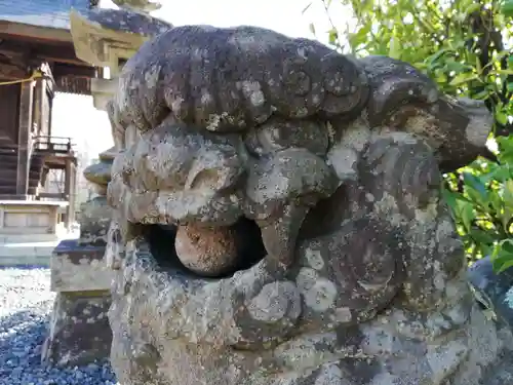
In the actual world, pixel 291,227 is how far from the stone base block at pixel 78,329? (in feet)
7.2
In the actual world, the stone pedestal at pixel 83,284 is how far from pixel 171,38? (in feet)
6.9
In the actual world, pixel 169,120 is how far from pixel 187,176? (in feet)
0.6
